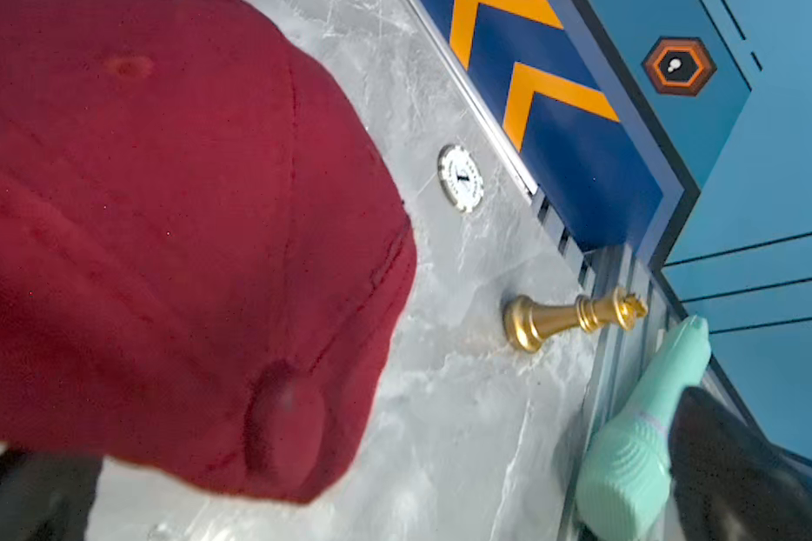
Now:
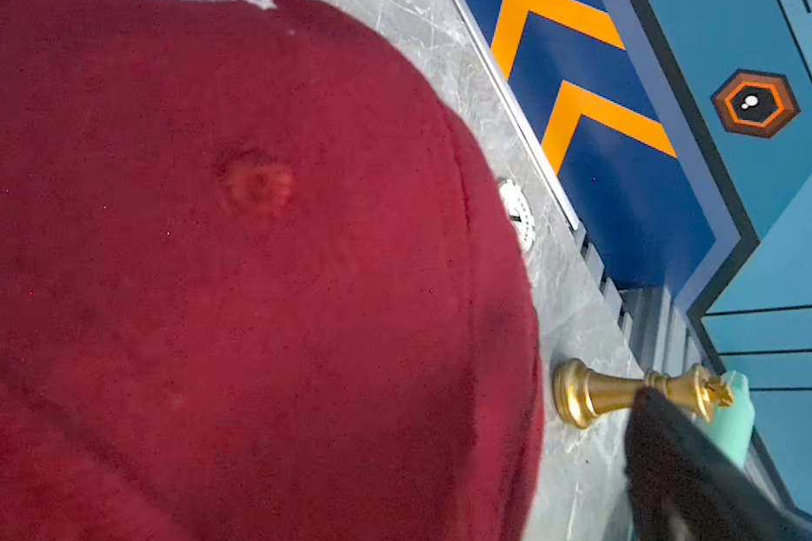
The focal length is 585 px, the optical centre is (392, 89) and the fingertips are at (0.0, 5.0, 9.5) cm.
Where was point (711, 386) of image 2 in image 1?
[628, 300]
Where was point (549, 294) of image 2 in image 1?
[500, 243]
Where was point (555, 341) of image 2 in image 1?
[506, 282]
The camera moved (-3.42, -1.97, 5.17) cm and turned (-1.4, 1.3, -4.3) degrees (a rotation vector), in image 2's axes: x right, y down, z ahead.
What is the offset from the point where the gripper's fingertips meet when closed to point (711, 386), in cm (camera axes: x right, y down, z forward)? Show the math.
Match in image 1: (628, 300)
Lens distortion: small
With the camera's turn undone = (628, 300) rotated by (1.4, -1.3, 4.3) degrees = (595, 299)
Disparity in x = 595 - 711 = -116 px
Pixels from centre = 595 - 392 = 203 px
Depth = (focal length * move right - pixels from centre * move ahead) / disparity = (585 * (-3.42) - 203 * 5.17) / (-116) = (-2000.7 - 1049.51) / (-116) = -3050.21 / (-116) = 26.3 cm
Right of the camera ~ 14.4 cm
Down from the camera ~ 12.5 cm
Offset = (right, down, depth) - fingertips = (14.4, 12.5, 26.3) - (0.0, 5.0, 9.5) = (14.4, 7.5, 16.8) cm
If I closed now, would that point be between the fingertips? no
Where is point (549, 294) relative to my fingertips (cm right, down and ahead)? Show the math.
Match in image 1: (500, 243)
Lens distortion: small
With the camera's turn undone = (500, 243) rotated by (1.4, -1.3, 4.3) degrees = (475, 234)
Disparity in x = 475 - 549 = -74 px
Pixels from centre = 475 - 392 = 83 px
Depth = (focal length * move right - pixels from centre * move ahead) / disparity = (585 * (-3.42) - 83 * 5.17) / (-74) = (-2000.7 - 429.11) / (-74) = -2429.81 / (-74) = 32.8 cm
Right of the camera ~ 8.8 cm
Down from the camera ~ 10.8 cm
Offset = (right, down, depth) - fingertips = (8.8, 10.8, 32.8) - (0.0, 5.0, 9.5) = (8.8, 5.8, 23.3) cm
If I closed now, would that point be between the fingertips? no
